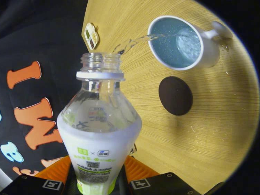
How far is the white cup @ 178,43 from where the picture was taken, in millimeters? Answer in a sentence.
Relative to the camera, the white cup @ 178,43 sits at a depth of 209 millimeters.
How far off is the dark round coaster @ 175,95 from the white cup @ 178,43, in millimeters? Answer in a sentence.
The estimated distance from the dark round coaster @ 175,95 to the white cup @ 178,43 is 154 millimeters.
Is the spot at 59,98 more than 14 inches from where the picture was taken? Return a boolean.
True
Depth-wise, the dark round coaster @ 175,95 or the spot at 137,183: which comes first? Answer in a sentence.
In the comparison between the dark round coaster @ 175,95 and the spot at 137,183, the closer to the camera is the spot at 137,183.
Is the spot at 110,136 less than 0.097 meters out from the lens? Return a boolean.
True
